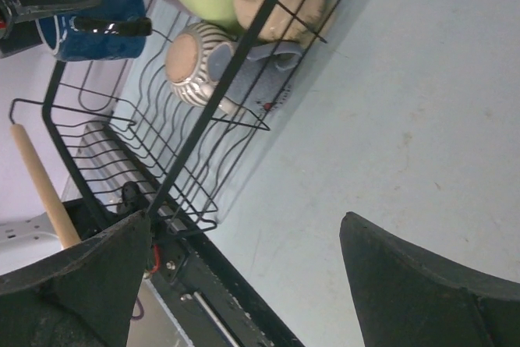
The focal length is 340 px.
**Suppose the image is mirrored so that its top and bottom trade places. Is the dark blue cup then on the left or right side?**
Left.

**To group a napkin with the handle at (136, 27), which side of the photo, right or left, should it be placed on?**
Left.

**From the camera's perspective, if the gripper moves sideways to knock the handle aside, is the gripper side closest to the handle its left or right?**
Left.

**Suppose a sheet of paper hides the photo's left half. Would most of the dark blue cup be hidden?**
Yes.

